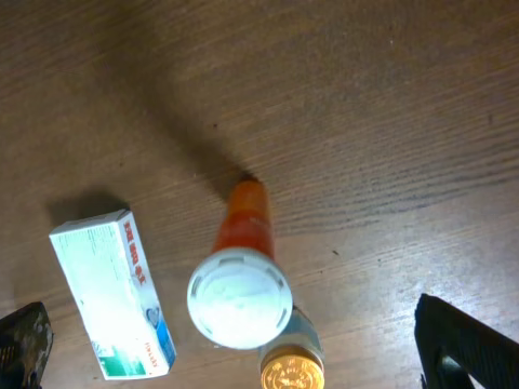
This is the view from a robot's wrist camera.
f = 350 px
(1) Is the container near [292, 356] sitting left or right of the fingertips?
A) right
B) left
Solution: A) right
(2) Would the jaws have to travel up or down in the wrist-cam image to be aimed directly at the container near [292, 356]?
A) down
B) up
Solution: A) down
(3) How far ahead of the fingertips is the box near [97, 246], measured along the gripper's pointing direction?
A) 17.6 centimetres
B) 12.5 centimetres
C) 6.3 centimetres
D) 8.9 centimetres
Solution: B) 12.5 centimetres
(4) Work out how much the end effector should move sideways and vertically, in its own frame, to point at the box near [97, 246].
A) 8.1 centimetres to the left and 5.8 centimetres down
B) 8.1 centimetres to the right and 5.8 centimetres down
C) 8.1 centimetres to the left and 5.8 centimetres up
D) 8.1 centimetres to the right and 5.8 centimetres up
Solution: A) 8.1 centimetres to the left and 5.8 centimetres down
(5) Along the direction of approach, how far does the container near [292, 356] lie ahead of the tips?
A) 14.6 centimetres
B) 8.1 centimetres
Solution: B) 8.1 centimetres
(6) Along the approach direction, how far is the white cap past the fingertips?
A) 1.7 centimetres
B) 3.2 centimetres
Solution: A) 1.7 centimetres
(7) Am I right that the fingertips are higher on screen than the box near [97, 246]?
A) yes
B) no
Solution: B) no
